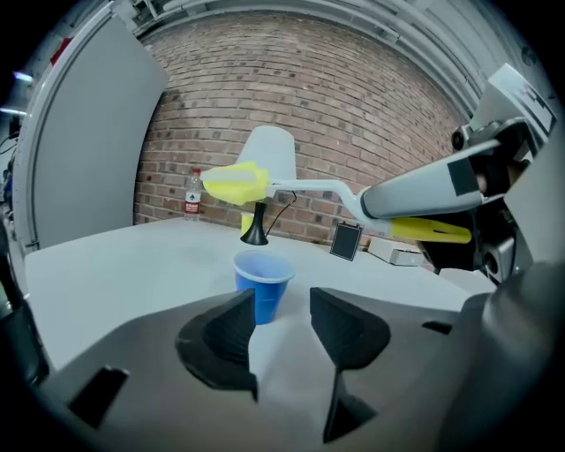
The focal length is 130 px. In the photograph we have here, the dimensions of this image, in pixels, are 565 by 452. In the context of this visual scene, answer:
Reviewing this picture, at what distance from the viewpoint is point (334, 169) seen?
21.85 inches

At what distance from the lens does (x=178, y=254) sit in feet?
0.795

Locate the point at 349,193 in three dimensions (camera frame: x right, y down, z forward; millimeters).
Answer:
(52, -23, 98)

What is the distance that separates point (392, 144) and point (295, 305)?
2.889ft

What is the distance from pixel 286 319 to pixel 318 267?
0.201 m

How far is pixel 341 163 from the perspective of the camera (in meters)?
0.552

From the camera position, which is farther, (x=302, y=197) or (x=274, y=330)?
(x=302, y=197)

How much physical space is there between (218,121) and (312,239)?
704 mm

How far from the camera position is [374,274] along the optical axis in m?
0.350

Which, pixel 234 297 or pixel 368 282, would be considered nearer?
pixel 234 297

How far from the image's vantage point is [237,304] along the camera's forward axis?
0.270ft

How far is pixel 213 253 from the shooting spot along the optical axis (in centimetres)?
29.1

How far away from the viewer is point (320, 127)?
0.520 metres

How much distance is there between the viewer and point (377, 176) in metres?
0.570

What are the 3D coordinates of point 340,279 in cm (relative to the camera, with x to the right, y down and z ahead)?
(13.7, 13.5, 29.4)

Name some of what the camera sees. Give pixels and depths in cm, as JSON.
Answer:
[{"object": "cup", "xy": [262, 285], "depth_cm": 11.6}]

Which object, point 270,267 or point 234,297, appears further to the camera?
point 270,267

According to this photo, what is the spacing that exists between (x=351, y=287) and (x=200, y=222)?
588mm
